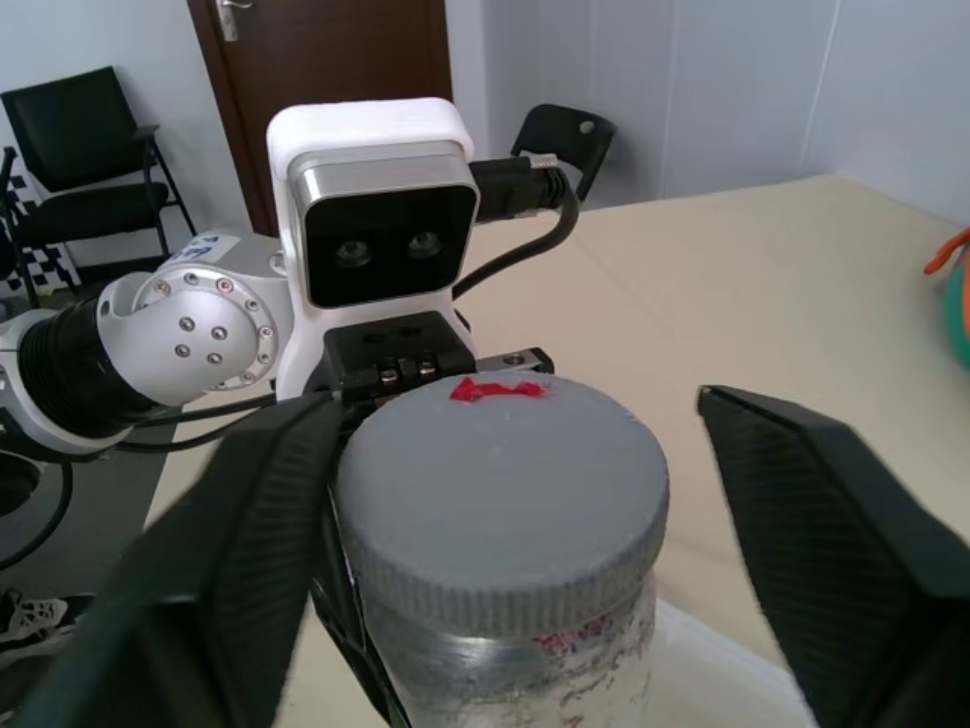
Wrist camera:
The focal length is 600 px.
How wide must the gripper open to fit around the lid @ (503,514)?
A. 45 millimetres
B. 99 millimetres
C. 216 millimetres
A
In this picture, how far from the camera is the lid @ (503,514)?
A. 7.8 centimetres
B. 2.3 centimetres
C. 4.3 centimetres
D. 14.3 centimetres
A
